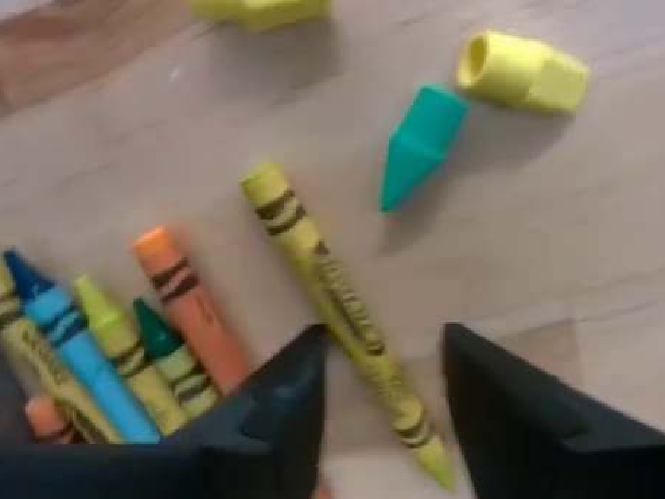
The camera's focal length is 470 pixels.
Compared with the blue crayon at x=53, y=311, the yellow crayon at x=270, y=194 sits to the right in the photo.
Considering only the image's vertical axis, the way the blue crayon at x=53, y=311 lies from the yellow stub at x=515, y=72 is down.
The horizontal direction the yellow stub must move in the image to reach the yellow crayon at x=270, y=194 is left.
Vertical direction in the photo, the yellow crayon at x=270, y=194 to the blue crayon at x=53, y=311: down.
